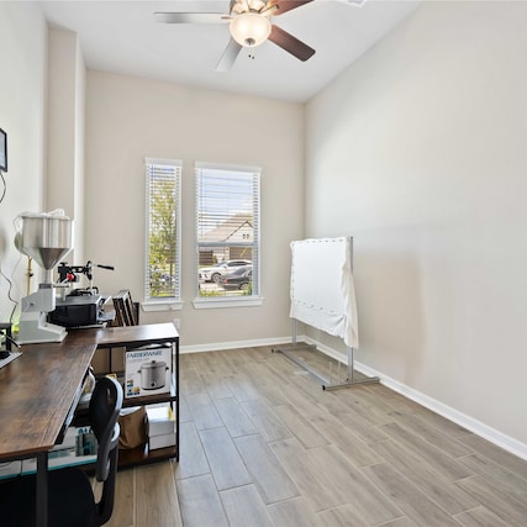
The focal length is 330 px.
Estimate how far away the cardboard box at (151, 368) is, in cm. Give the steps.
Opposite edges: (147, 345), (147, 396)
Actual span ~ 30.4 cm
Span in the image = 396 - 345 = 51 px
Distance from the camera = focal length * actual span / span in the image = 330 * 30.4 / 51 = 196.7 cm
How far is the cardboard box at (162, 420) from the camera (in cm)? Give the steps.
Opposite edges: (160, 404), (160, 435)
Actual span ~ 19.8 cm
Span in the image = 435 - 404 = 31 px
Distance from the camera = focal length * actual span / span in the image = 330 * 19.8 / 31 = 210.8 cm
